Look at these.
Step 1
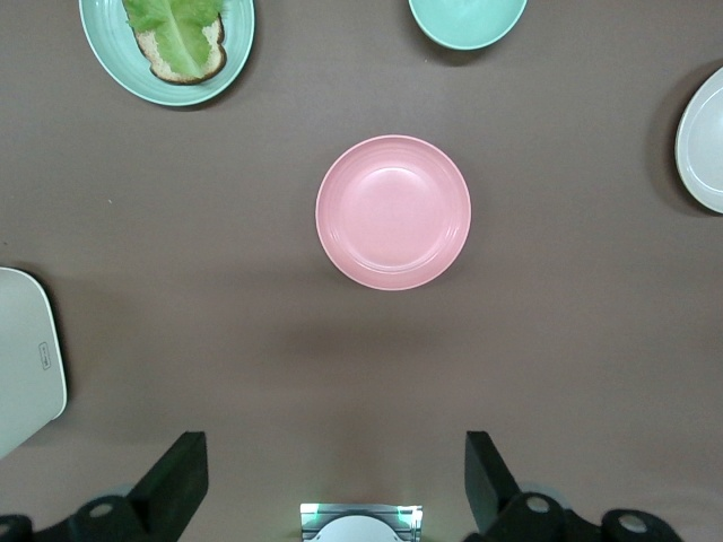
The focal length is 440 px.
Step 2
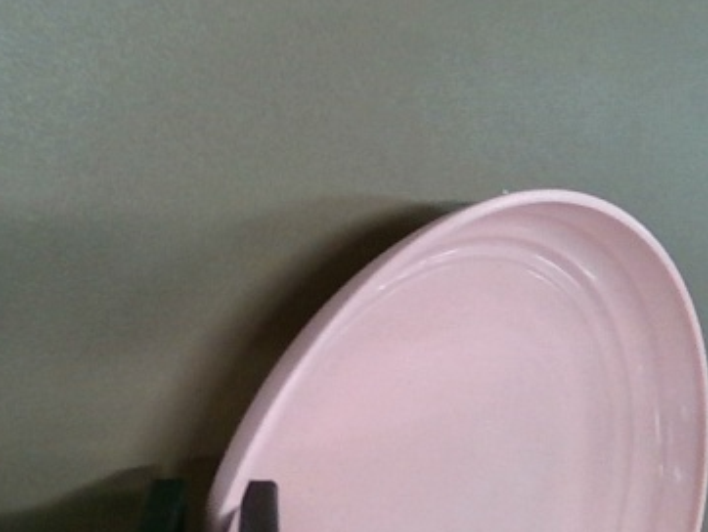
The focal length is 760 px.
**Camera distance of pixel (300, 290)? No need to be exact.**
18 cm

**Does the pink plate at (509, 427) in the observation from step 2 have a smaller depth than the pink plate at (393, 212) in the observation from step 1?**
Yep

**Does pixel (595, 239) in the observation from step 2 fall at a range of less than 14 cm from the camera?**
Nope

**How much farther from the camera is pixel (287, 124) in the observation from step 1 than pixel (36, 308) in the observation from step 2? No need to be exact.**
41 cm

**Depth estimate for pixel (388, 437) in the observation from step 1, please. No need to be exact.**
66 cm

